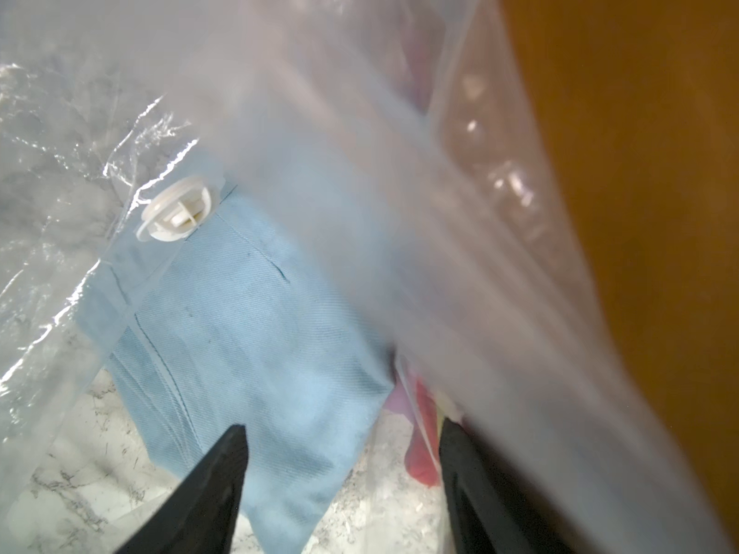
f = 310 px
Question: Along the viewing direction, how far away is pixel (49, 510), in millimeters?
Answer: approx. 264 millimeters

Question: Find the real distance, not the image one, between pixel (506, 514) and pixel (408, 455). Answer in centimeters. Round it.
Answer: approx. 16 centimeters

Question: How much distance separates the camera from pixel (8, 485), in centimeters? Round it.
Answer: approx. 28 centimeters

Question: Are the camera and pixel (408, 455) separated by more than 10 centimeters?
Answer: yes

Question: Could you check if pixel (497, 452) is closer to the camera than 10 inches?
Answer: yes

